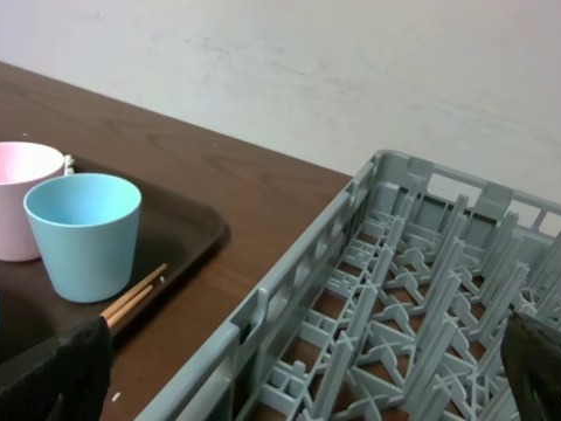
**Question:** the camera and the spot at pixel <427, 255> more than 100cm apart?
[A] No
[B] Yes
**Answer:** [A] No

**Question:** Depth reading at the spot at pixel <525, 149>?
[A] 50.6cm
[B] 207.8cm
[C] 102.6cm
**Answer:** [A] 50.6cm

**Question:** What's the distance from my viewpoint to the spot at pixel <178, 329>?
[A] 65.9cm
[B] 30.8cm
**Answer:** [B] 30.8cm

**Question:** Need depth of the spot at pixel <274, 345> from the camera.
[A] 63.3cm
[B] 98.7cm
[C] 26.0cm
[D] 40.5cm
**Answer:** [C] 26.0cm

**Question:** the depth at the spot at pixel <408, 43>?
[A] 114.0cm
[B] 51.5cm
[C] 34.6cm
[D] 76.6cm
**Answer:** [B] 51.5cm

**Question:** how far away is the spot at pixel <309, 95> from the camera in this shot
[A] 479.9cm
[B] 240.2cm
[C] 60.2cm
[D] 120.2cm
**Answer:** [C] 60.2cm

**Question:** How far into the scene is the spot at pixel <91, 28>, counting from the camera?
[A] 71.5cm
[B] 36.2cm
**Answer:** [A] 71.5cm

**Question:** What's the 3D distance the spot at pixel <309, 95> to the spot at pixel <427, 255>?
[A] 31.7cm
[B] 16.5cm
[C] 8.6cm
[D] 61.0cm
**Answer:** [A] 31.7cm

